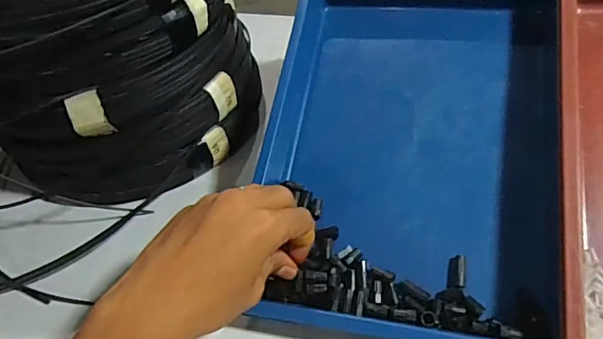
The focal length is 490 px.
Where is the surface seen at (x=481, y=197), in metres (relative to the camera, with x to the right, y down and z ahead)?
(0.143, 0.022, 0.379)

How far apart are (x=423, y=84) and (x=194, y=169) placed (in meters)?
0.232

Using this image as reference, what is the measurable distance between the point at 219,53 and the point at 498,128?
260mm

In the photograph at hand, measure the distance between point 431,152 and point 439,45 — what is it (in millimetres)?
109

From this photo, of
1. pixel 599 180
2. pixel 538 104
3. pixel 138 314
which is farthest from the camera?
pixel 538 104

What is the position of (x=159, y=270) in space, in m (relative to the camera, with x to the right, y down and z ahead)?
(-0.079, 0.056, 0.288)

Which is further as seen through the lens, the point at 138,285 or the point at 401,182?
the point at 401,182

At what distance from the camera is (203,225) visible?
30.0 centimetres

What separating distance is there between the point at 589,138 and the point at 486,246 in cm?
12.3

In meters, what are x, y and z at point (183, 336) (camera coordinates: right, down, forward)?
(-0.063, 0.090, 0.281)

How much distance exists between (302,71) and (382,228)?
16.1 centimetres

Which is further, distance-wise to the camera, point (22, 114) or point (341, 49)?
point (341, 49)

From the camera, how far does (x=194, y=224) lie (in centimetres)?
30.4

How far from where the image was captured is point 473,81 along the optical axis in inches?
16.31

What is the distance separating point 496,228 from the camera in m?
0.368

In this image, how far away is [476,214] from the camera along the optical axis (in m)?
0.377

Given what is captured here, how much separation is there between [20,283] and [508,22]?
47.5cm

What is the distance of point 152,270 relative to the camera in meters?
0.289

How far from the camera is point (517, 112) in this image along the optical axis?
0.397 m

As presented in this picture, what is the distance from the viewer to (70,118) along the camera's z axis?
40.2 centimetres

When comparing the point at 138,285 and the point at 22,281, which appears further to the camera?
the point at 22,281

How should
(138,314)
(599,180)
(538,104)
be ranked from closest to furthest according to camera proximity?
(138,314) → (599,180) → (538,104)

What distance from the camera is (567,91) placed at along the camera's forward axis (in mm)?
342
